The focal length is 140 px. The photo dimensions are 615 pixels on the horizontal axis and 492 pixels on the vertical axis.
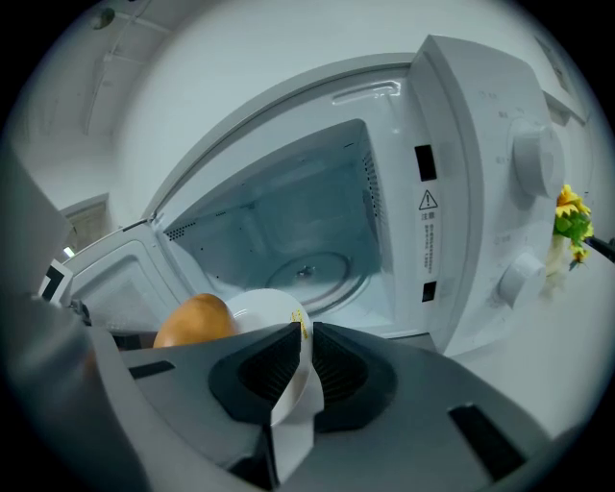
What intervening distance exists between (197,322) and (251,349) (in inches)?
2.98

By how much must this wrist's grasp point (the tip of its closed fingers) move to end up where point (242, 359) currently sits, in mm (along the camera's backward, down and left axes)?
(54, -4, 22)

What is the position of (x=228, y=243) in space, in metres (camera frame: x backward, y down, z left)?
(-0.314, -0.013, 0.187)

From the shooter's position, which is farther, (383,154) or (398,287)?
(398,287)

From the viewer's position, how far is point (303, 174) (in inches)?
11.43

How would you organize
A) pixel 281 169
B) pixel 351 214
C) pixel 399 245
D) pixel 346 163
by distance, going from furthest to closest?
1. pixel 351 214
2. pixel 346 163
3. pixel 281 169
4. pixel 399 245

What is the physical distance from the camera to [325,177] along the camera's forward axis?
1.051 ft

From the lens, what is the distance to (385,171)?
0.258 feet

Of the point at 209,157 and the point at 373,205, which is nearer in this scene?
the point at 209,157

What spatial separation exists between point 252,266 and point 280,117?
34.0 cm

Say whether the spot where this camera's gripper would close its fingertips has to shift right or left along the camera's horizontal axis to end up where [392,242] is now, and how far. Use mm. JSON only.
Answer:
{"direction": "right", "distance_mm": 69}

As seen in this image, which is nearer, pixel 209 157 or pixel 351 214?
pixel 209 157

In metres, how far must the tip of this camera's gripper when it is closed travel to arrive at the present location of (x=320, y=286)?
0.129

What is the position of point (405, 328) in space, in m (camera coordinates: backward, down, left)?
(-0.126, 0.084, -0.104)

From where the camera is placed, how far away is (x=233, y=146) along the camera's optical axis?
0.297 feet

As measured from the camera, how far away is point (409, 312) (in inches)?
4.59

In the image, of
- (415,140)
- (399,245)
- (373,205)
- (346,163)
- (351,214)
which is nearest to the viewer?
(415,140)

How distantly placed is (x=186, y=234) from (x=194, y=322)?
175mm

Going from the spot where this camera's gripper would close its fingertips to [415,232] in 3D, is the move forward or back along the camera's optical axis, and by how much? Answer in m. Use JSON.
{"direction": "back", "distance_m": 0.019}

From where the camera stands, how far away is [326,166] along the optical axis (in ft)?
0.892

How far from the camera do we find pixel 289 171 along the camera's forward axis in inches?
10.45

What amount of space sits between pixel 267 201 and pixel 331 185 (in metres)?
0.176

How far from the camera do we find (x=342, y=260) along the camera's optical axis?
28.4cm

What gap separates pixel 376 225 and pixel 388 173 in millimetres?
94

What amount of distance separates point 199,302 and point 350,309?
0.163 metres

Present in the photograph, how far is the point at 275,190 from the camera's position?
1.127ft

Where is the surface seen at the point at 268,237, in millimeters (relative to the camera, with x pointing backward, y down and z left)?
(-432, -35, 120)
